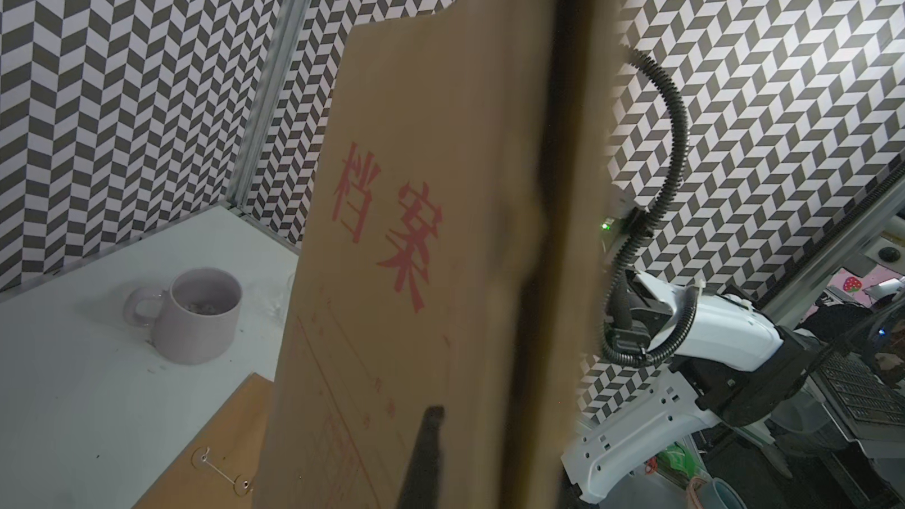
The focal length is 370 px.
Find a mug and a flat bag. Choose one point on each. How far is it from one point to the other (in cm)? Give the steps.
Mug: at (202, 318), depth ≈ 49.4 cm
Flat bag: at (235, 422), depth ≈ 49.2 cm
Difference across the image ≈ 13.4 cm
Depth difference = 49.4 - 49.2 = 0.2 cm
Total distance = √(difference across the image² + depth difference²) = √(13.4² + 0.2²) = 13.4 cm
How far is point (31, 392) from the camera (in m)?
0.421
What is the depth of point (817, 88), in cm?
57.8
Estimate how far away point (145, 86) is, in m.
0.522
